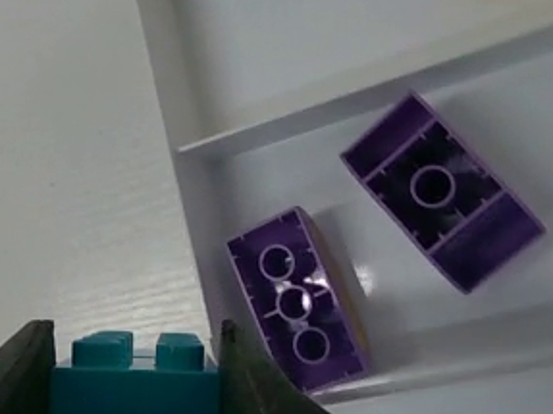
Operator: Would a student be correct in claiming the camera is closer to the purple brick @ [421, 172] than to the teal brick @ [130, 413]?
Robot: no
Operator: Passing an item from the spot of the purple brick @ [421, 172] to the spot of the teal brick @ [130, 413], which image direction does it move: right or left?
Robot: left
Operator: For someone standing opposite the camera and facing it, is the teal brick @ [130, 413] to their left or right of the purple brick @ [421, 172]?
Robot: right
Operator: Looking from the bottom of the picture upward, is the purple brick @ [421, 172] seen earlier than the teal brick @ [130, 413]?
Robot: no
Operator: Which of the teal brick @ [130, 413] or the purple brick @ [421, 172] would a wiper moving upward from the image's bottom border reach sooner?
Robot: the teal brick
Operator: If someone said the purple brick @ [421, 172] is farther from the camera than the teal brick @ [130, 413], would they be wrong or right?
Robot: right
